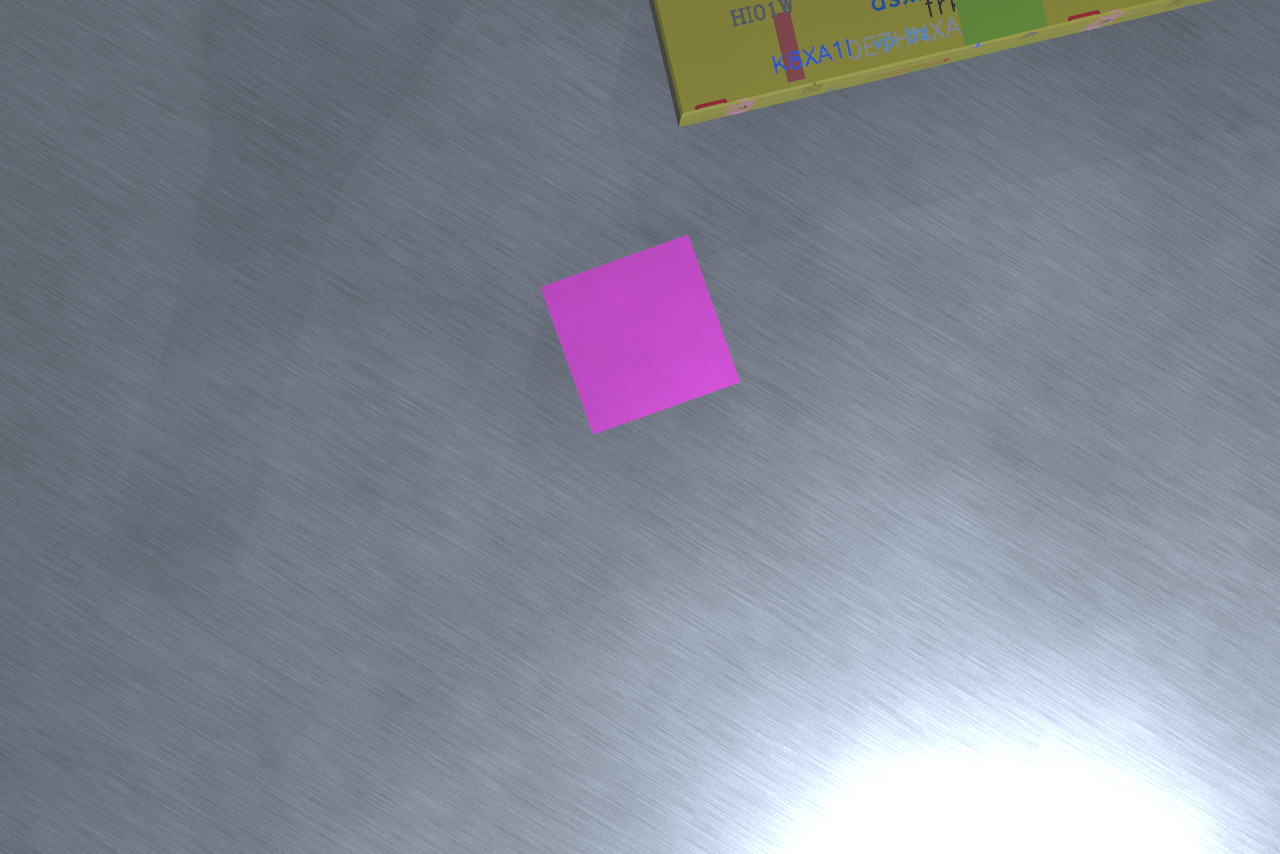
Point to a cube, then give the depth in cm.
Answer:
(640,334), 60.5 cm

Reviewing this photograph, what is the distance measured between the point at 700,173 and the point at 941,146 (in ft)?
0.23

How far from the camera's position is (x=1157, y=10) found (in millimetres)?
632

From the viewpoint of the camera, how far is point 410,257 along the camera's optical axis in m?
0.65

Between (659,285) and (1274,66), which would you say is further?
(1274,66)

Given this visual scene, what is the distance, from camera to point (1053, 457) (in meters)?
0.65

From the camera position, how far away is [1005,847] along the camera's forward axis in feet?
2.14

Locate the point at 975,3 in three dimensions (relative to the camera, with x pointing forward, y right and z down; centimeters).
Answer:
(61.0, 9.0, -11.3)

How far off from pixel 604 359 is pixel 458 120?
0.09 meters

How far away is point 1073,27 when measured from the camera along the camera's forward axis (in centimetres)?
62.3

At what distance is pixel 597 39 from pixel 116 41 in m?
0.14

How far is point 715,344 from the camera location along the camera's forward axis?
0.60 metres

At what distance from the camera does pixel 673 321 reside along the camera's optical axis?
605 millimetres

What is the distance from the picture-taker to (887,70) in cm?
61.9

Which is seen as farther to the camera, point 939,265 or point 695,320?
point 939,265

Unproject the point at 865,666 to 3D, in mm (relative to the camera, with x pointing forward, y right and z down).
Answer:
(651, 64, 68)

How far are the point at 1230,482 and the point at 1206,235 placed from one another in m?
0.07
